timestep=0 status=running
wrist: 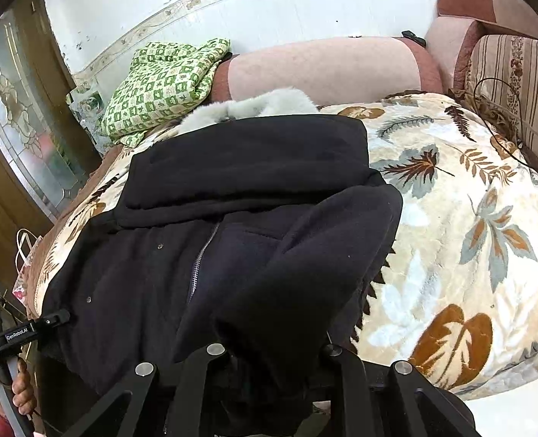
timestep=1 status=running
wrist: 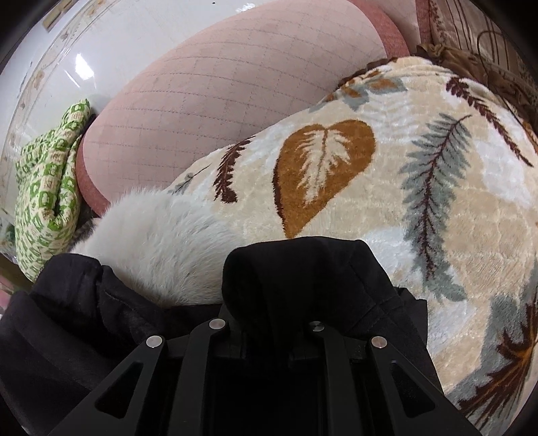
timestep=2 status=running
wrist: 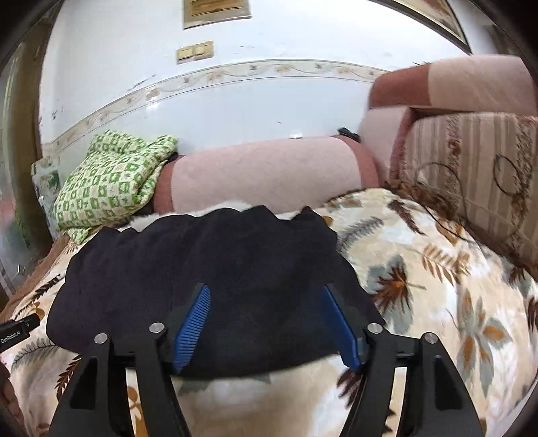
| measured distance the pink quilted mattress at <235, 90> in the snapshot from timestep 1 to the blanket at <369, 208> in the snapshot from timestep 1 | 261 mm |
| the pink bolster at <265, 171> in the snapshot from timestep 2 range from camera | 621 mm |
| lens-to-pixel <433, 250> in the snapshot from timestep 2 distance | 322 mm |
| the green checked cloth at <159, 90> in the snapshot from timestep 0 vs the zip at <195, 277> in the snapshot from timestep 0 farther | the green checked cloth |
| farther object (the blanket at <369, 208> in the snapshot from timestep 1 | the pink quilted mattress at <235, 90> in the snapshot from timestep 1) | the pink quilted mattress |
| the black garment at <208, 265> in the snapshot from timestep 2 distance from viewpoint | 219 mm |
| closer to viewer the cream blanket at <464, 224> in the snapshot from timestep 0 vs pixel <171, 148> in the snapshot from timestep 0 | the cream blanket at <464, 224> in the snapshot from timestep 0 |
